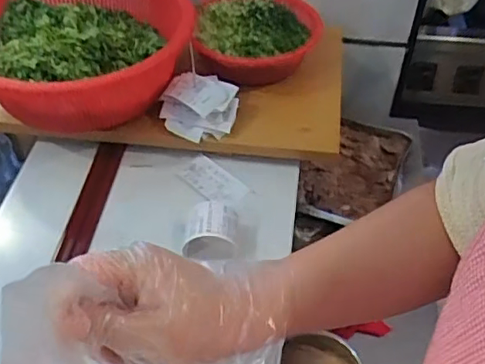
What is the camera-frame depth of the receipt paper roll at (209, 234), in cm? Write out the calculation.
Edges: (209, 200), (209, 261)
Physical size across the line of sight ≈ 7.6 cm
Apparent size = 261 - 200 = 61 px
Focal length ≈ 570 px
Distance = focal length × physical size / apparent size = 570 × 7.6 / 61 = 71.0 cm
